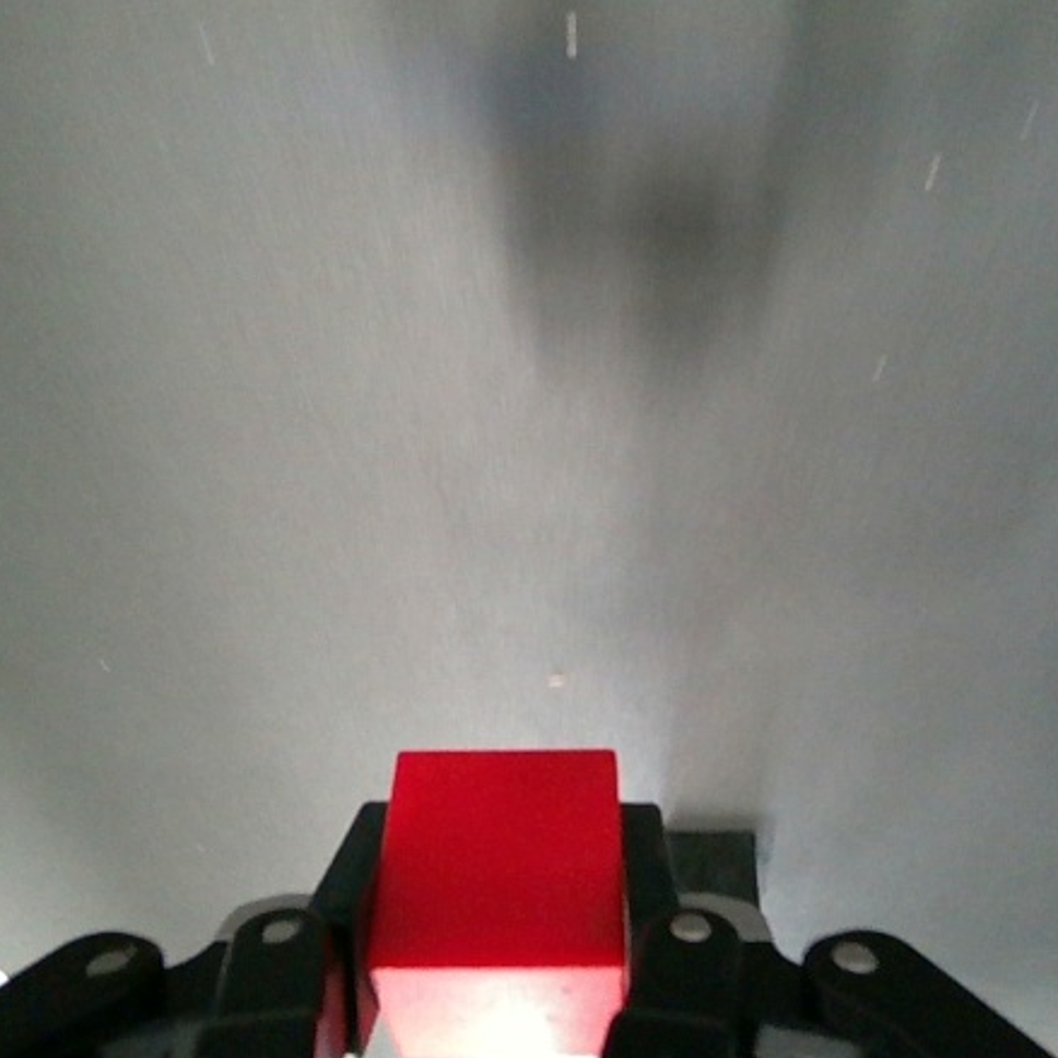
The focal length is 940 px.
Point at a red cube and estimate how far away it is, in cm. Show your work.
Pixel: (500, 897)
Endpoints: (374, 907), (622, 903)
Span in the image = sqrt((622 - 374)^2 + (907 - 903)^2) = 248 px
True span: about 3.3 cm
Depth = focal length * true span / span in the image = 940 * 3.3 / 248 = 12.5 cm
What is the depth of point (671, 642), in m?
0.26
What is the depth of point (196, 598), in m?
0.26
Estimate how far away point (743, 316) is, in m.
0.19
